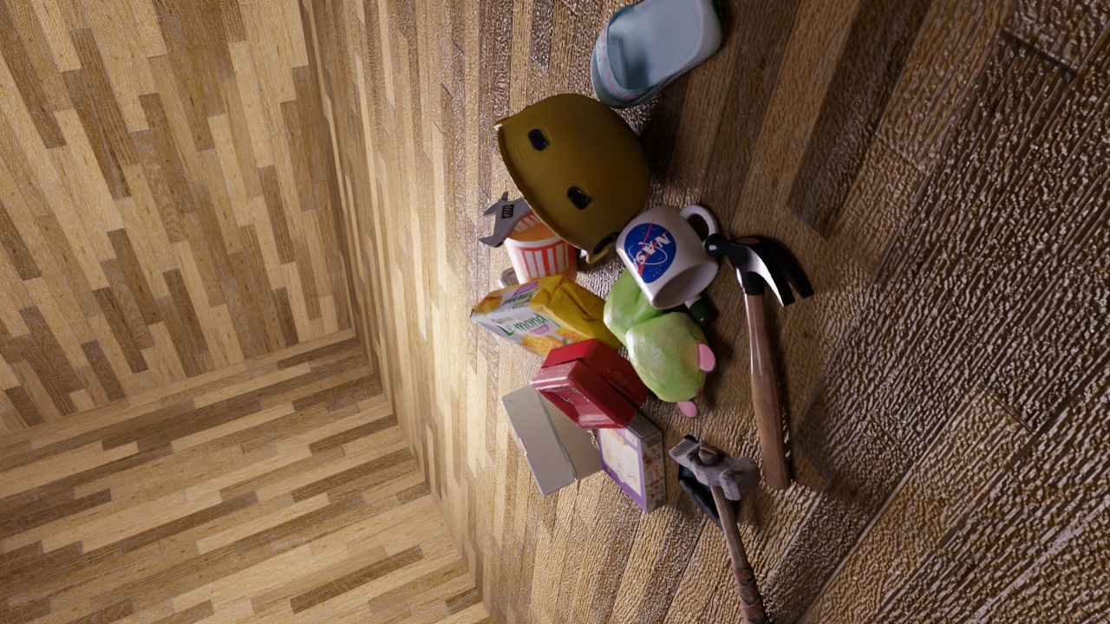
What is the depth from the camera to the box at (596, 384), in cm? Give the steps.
Opposite edges: (550, 350), (633, 418)
Physical size across the view ≈ 16.3 cm
Apparent size = √((633 − 550)² + (418 − 350)²) = 107 px
Focal length ≈ 800 px
Distance from the camera = focal length × physical size ÷ apparent size = 800 × 16.3 ÷ 107 = 121.9 cm
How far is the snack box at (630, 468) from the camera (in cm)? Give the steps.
Opposite edges: (635, 414), (654, 510)
Physical size across the view ≈ 15.8 cm
Apparent size = √((654 − 635)² + (510 − 414)²) = 98 px
Distance from the camera = focal length × physical size ÷ apparent size = 800 × 15.8 ÷ 98 = 129.0 cm
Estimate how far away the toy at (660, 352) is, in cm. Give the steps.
Opposite edges: (607, 294), (713, 371)
Physical size across the view ≈ 17.1 cm
Apparent size = √((713 − 607)² + (371 − 294)²) = 131 px
Distance from the camera = focal length × physical size ÷ apparent size = 800 × 17.1 ÷ 131 = 104.4 cm
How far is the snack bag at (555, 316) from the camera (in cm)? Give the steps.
Opposite edges: (470, 318), (605, 303)
Physical size across the view ≈ 21.0 cm
Apparent size = √((605 − 470)² + (318 − 303)²) = 136 px
Distance from the camera = focal length × physical size ÷ apparent size = 800 × 21.0 ÷ 136 = 123.5 cm
